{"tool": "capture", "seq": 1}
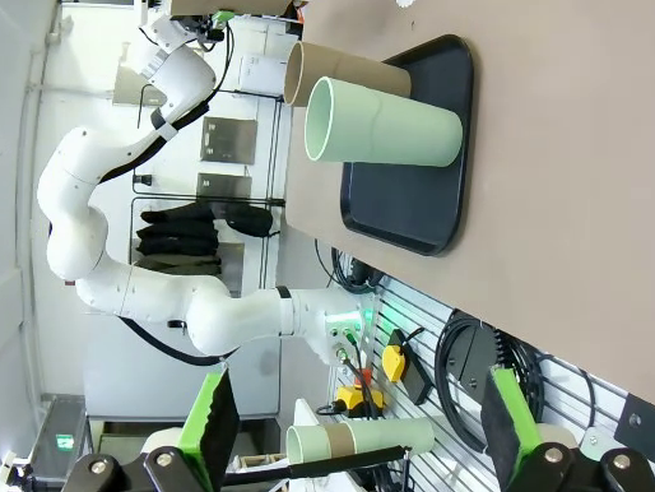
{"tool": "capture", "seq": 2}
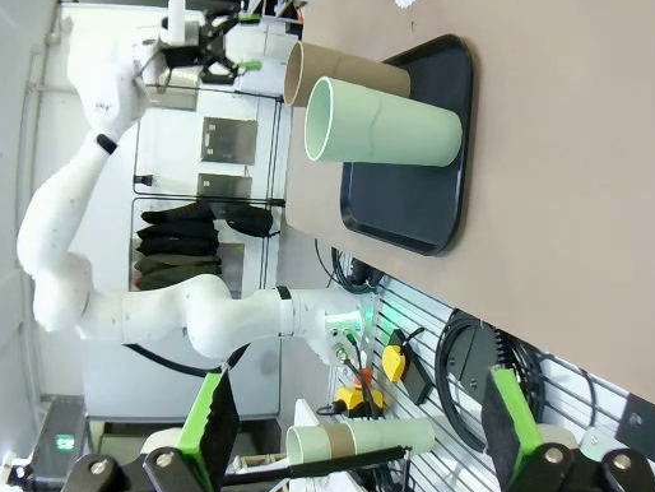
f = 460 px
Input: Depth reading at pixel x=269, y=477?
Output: 0.62 metres
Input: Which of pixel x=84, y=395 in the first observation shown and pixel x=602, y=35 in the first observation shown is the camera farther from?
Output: pixel x=84, y=395 in the first observation shown
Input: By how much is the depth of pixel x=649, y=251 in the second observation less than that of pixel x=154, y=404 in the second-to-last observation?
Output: 4.06 metres
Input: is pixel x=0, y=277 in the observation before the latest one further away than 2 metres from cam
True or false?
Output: true
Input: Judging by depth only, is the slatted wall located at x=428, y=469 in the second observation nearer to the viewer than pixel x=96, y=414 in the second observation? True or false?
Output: true
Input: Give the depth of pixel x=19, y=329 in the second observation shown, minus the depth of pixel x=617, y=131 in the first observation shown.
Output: 3.21 metres
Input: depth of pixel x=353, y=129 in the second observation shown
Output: 0.44 metres
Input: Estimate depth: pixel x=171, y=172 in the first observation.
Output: 4.13 metres
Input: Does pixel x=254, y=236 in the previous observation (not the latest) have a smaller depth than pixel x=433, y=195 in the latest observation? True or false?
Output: false
